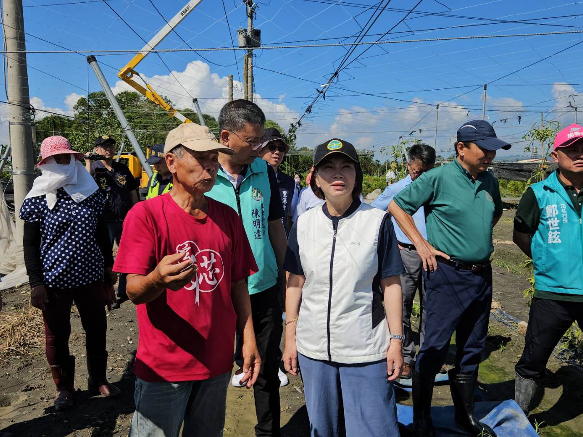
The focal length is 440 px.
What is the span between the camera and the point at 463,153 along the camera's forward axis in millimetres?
2897

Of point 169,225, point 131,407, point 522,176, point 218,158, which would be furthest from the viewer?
point 522,176

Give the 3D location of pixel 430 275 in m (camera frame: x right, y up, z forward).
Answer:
(0.93, -0.38, 2.91)

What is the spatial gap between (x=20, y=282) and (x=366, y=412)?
621cm

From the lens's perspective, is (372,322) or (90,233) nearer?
(372,322)

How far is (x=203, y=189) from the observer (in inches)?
74.6

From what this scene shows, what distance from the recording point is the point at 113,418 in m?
3.20

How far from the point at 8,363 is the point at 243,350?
127 inches

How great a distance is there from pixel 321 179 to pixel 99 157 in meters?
4.32

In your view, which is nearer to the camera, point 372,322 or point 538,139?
point 372,322

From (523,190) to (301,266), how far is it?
92.6ft

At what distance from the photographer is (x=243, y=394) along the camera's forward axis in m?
3.63

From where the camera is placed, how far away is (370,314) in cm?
211

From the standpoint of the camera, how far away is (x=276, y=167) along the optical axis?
4054 mm

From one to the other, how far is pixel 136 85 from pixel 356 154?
43.7 feet

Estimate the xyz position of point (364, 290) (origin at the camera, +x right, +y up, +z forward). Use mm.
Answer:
(355, -350, 2118)

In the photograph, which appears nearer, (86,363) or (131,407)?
(131,407)

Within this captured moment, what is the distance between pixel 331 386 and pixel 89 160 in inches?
183

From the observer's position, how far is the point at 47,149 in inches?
120

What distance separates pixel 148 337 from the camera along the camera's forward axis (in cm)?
188

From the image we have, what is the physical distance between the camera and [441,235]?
2.89m

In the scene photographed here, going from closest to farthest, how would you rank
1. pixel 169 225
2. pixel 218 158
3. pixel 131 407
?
pixel 169 225, pixel 218 158, pixel 131 407

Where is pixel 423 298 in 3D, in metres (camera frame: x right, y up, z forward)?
(1.24, -0.75, 4.10)
